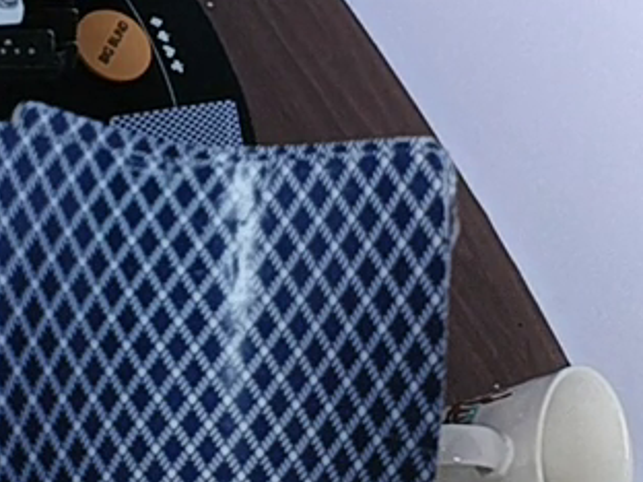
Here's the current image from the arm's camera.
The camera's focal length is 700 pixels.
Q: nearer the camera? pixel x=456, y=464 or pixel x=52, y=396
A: pixel x=52, y=396
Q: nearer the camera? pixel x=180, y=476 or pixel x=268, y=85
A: pixel x=180, y=476
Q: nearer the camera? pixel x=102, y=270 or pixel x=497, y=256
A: pixel x=102, y=270
